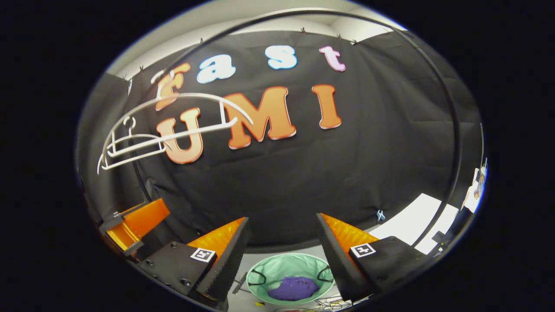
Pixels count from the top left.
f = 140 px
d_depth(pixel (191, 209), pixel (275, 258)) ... 186 millimetres
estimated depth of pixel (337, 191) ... 895 millimetres
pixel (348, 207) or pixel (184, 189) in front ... pixel (184, 189)
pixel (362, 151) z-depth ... 881 millimetres
